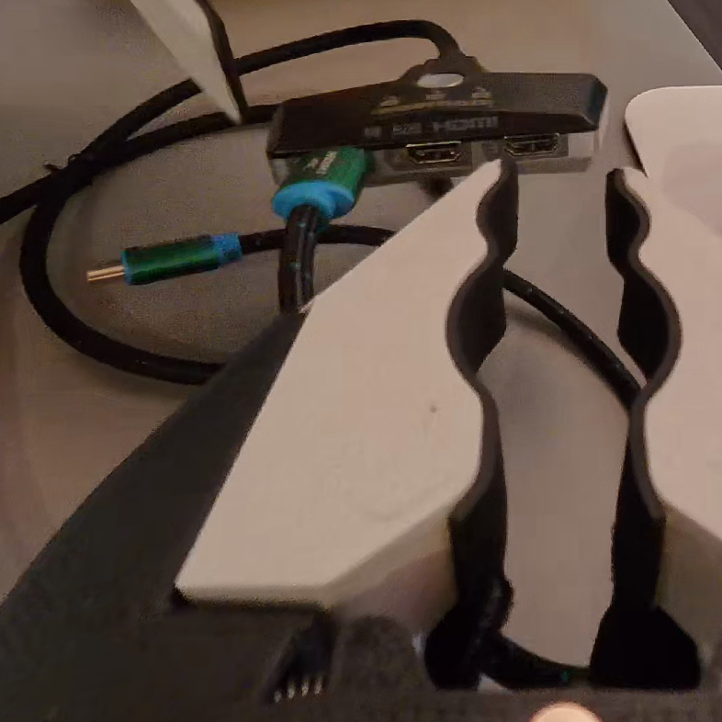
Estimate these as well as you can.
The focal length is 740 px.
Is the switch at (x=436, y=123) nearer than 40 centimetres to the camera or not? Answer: Yes
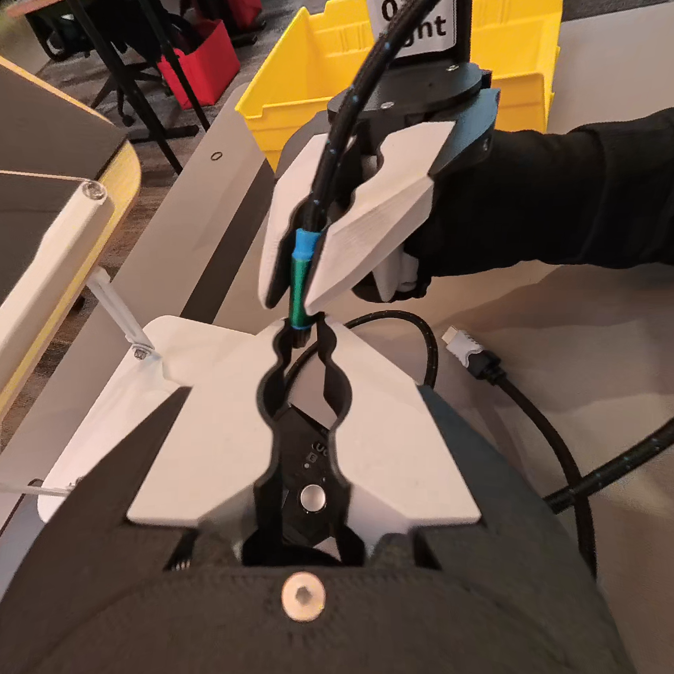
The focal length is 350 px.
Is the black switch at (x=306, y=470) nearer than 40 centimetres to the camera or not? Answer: Yes
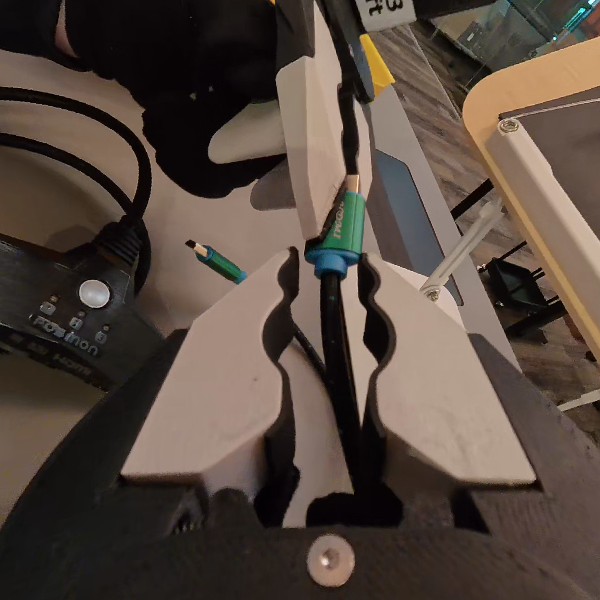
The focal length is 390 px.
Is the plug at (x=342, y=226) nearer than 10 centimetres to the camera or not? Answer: No
